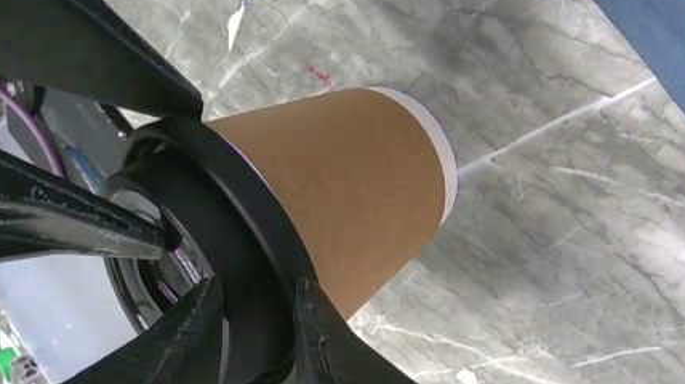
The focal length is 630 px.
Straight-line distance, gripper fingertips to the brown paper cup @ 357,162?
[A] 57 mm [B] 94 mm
[A]
